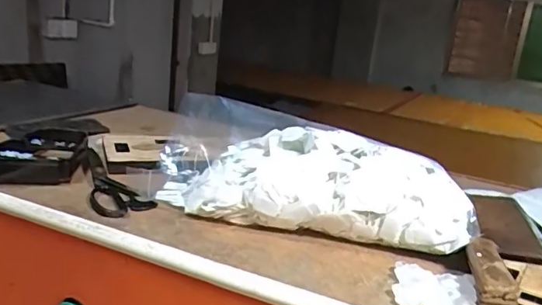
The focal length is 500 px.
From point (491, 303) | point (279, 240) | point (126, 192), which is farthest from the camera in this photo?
point (126, 192)

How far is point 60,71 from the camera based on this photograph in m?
2.196

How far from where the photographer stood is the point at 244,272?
0.483 metres

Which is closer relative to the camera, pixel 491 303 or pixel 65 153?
pixel 491 303

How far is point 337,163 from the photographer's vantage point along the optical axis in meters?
0.603

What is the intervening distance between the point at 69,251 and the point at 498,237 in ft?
1.598

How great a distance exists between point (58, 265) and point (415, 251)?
0.401 meters

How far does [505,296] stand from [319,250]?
19.9 centimetres

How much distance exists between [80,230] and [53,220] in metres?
0.041

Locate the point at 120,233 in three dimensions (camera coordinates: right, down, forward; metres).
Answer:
(-0.158, 0.086, 0.529)

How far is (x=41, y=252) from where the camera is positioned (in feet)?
1.884

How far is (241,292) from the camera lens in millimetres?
481

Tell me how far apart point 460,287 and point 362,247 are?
0.419 ft

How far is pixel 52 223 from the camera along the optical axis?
0.561m

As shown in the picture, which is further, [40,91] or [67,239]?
[40,91]

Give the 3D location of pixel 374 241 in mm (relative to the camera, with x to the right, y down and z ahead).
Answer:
(120, 104, 578)

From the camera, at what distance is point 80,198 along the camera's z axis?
63.4cm

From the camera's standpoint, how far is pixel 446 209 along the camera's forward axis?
0.549m

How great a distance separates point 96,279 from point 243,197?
18.3cm

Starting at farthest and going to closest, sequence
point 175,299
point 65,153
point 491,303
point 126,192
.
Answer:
1. point 65,153
2. point 126,192
3. point 175,299
4. point 491,303

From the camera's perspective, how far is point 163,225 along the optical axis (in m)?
0.577

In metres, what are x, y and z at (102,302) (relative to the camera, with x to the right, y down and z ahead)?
(-0.186, 0.165, 0.553)

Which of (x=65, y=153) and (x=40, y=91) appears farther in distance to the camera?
(x=40, y=91)
